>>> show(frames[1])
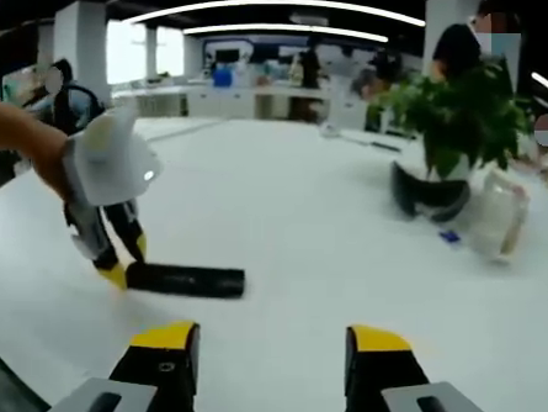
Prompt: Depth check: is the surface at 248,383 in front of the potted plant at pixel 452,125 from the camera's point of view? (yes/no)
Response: yes

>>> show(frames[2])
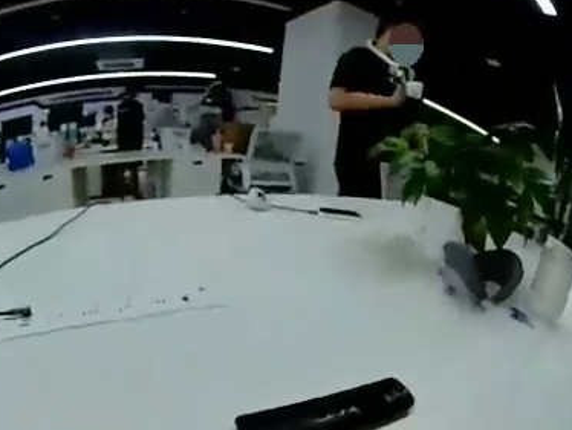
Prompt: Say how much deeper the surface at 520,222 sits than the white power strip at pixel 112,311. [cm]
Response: around 13.9 cm

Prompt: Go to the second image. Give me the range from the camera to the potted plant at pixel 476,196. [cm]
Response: around 49.9 cm

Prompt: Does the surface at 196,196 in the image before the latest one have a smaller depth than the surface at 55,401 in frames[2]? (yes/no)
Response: no

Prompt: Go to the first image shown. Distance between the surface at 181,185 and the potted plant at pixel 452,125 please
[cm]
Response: around 55.3 cm

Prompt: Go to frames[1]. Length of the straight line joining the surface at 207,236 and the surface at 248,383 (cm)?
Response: around 22.9 cm

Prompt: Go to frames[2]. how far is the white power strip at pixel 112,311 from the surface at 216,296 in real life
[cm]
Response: around 13.1 cm

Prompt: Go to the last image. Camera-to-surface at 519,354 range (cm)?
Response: around 32.9 cm

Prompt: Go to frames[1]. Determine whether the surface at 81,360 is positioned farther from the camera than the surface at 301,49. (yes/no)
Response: no

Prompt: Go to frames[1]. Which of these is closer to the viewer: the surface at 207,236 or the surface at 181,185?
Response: the surface at 207,236

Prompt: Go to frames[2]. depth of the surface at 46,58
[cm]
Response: around 300.6 cm

